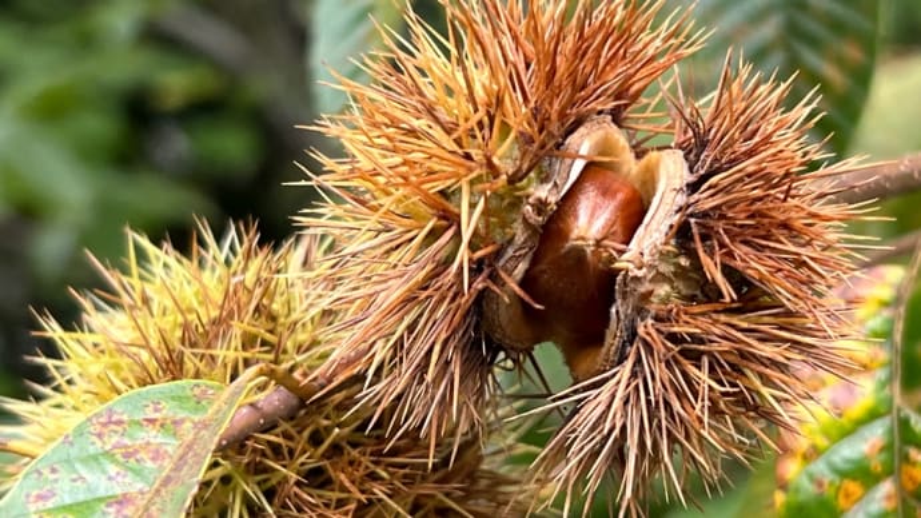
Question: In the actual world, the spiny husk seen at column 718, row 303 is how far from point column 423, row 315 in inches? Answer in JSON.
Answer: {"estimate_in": 1.4}

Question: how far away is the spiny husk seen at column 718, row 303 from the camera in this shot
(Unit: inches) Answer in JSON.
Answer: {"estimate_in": 8.0}

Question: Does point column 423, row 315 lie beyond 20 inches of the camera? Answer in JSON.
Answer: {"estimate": false}

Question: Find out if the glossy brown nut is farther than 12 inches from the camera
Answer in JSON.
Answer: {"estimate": false}

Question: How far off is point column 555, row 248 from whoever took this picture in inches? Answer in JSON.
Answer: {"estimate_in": 8.2}

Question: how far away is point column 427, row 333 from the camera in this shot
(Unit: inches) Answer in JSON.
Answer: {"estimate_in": 8.1}

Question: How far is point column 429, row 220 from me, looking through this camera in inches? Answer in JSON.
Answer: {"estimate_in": 8.1}

